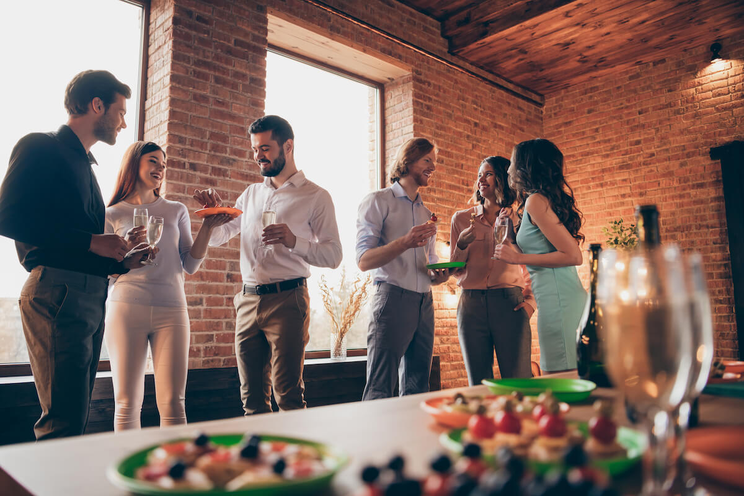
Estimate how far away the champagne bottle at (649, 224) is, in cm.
92.2
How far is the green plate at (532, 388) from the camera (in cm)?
92.8
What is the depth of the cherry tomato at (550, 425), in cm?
56.1
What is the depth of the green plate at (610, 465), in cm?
52.7
